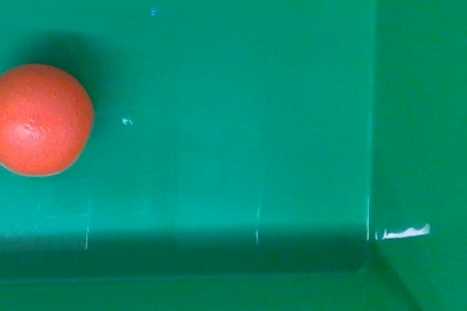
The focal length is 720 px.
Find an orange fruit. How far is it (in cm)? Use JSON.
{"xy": [36, 120], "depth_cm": 43.8}
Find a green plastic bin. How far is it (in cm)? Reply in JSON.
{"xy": [428, 82], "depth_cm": 44.4}
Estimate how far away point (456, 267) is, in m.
0.421
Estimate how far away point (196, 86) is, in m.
0.506
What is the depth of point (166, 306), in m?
0.493
